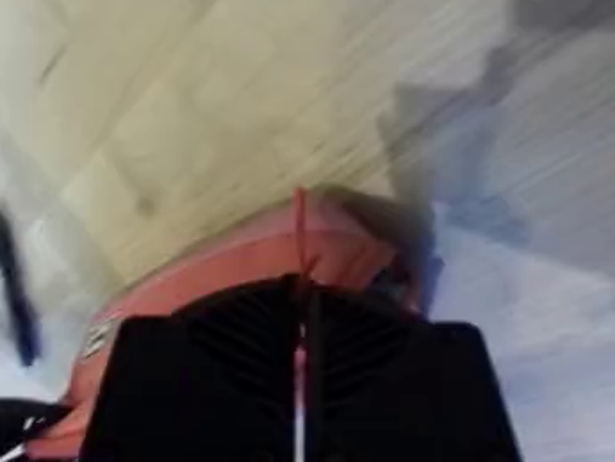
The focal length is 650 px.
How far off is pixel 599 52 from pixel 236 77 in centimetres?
13.8

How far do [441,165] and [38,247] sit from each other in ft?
0.926

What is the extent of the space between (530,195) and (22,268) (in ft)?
1.127

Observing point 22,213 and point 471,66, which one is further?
point 22,213

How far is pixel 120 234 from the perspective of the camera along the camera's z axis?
14.33 inches

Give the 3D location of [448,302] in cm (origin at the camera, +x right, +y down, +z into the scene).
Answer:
(5.8, 3.0, 27.3)

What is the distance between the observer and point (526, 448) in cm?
28.9

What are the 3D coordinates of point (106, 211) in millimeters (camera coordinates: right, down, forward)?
(-112, -11, 361)

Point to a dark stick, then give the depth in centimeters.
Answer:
(8, 289), 44.3 centimeters

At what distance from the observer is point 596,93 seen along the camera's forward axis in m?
0.206

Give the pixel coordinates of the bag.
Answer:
(302,236)

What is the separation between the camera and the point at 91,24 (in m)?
0.297

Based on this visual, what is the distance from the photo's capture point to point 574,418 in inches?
10.57

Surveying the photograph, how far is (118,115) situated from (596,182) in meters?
0.217

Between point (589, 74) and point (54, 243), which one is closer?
point (589, 74)

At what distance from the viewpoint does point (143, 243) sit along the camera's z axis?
35.8 centimetres

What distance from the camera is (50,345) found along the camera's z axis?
47.0 centimetres

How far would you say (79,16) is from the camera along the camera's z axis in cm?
29.9

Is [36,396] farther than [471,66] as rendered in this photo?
Yes
